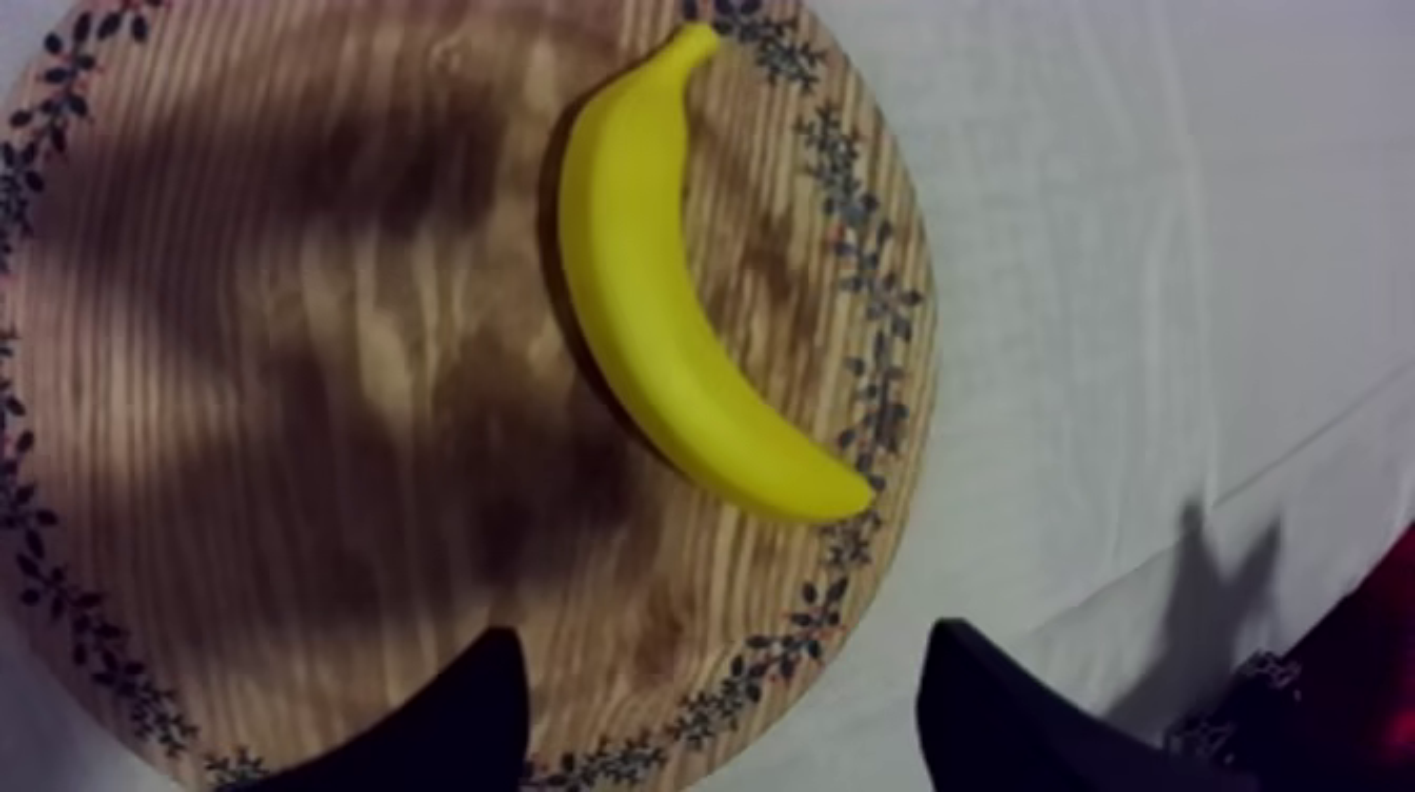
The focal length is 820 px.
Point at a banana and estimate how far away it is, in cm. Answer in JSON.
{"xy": [710, 422], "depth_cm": 22.3}
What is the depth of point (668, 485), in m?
0.253
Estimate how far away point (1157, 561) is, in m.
0.334
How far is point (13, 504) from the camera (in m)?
0.187
